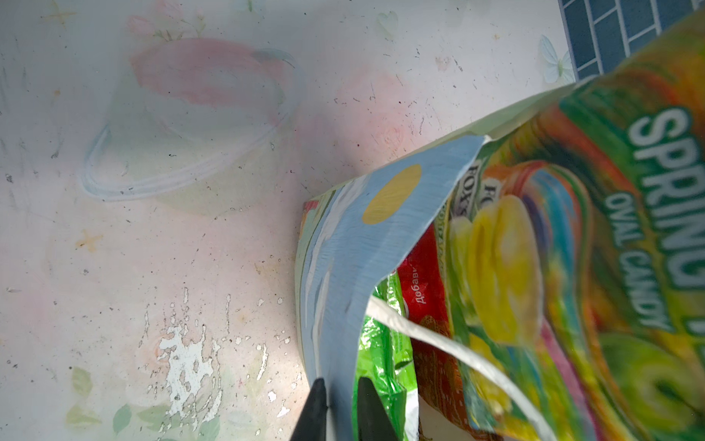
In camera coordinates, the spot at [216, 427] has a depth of 279mm.
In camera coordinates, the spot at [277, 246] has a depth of 317mm.
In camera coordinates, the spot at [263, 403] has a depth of 299mm.
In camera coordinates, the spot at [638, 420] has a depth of 79mm.
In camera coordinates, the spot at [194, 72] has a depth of 301mm.
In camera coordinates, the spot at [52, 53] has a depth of 257mm.
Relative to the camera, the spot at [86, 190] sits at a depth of 256mm.
